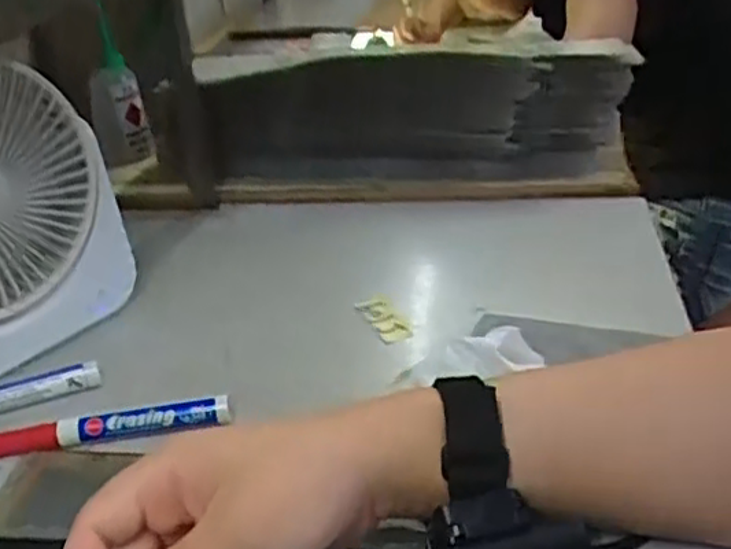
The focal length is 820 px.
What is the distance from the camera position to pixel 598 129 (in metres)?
0.77

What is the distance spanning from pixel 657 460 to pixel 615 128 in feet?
1.90

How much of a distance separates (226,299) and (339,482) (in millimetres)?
312

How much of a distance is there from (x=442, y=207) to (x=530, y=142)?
10.3 cm

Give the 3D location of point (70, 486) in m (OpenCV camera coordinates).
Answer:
(-0.161, 0.116, 0.441)

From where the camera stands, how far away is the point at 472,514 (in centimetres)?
33.5

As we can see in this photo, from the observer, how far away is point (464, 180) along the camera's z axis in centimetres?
79.3

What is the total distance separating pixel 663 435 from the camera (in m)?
0.36

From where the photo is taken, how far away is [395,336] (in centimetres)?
54.5

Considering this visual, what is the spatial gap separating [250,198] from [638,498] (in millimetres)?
521

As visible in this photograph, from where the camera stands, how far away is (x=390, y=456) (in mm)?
336

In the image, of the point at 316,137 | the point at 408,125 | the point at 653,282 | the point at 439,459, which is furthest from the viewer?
the point at 316,137

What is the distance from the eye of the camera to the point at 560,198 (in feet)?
2.46

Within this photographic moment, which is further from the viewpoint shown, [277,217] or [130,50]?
[130,50]

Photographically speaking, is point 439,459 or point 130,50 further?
point 130,50

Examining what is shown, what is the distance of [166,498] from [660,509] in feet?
0.70

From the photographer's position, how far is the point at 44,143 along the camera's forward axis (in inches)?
20.90

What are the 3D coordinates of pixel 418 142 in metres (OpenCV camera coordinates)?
(0.050, -0.124, 0.776)

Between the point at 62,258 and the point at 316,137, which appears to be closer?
the point at 62,258

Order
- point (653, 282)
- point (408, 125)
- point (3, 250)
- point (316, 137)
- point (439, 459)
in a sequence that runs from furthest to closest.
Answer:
point (316, 137) → point (408, 125) → point (653, 282) → point (3, 250) → point (439, 459)

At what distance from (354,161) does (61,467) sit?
0.48 meters

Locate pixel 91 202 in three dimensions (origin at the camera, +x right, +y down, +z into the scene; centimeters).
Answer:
(-19.0, -5.0, 56.0)

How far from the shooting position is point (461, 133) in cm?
73.8
